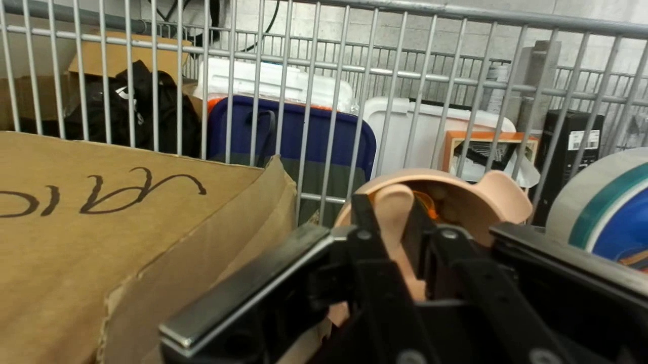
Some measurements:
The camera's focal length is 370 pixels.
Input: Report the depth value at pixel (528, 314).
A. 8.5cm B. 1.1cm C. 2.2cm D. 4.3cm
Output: A. 8.5cm
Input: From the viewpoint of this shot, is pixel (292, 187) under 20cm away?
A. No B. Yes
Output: A. No
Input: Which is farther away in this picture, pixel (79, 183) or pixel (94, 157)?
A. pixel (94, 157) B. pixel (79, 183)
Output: A. pixel (94, 157)
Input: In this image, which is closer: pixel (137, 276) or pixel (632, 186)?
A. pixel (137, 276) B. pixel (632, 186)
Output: A. pixel (137, 276)
